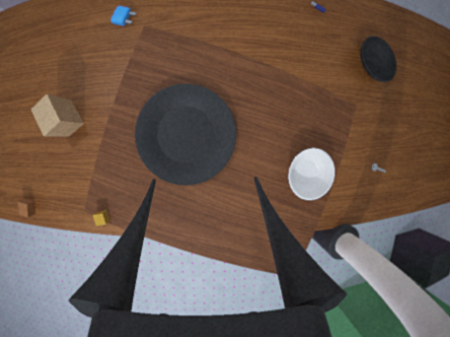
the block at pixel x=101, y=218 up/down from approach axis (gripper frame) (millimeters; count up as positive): -243
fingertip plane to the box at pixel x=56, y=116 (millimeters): 214
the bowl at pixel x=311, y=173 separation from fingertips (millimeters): 374
